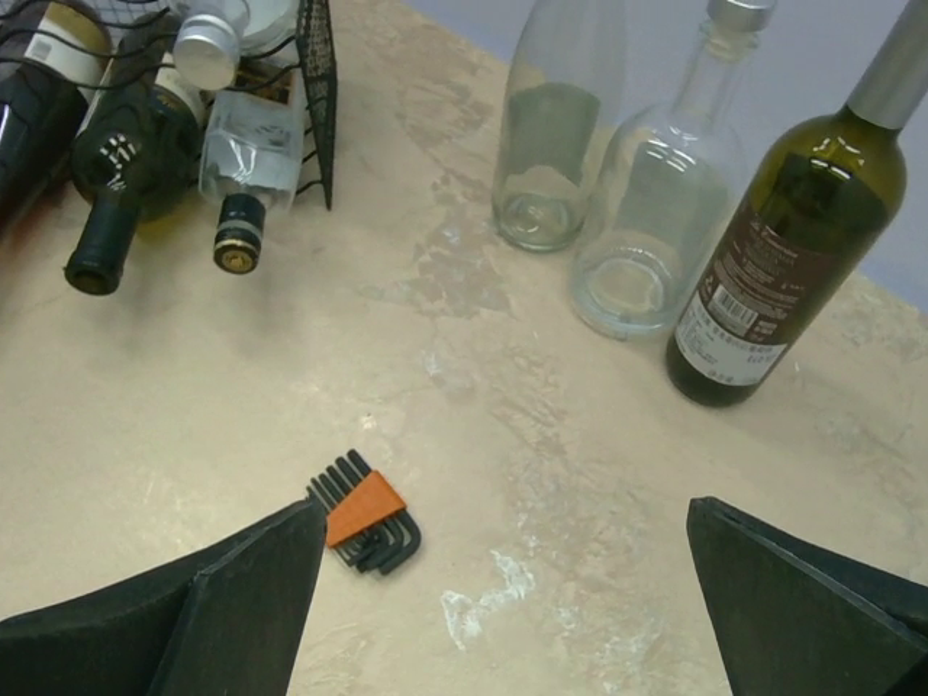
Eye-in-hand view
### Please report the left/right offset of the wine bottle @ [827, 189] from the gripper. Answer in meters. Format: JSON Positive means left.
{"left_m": -0.159}

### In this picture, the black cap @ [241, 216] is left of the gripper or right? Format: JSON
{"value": "left"}

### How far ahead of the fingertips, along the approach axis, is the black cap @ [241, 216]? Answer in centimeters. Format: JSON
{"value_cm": 29.0}

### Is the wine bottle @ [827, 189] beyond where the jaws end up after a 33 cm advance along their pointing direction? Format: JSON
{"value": false}

